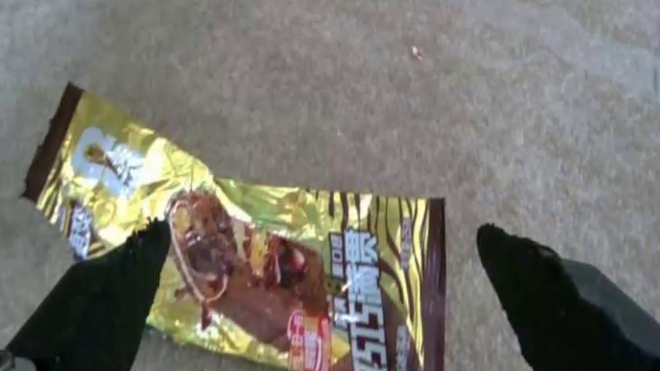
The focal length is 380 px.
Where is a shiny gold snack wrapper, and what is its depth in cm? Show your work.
Position in the image: (319, 284)
Opposite edges: (26, 183), (445, 313)
Size in the image = √((445 − 26)² + (313 − 183)²) = 439 px
True size ≈ 20.6 cm
Depth = focal length × true size / size in the image = 380 × 20.6 / 439 = 17.8 cm
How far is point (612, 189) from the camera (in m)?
0.252
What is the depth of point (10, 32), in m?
0.282
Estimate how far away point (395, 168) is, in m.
0.247
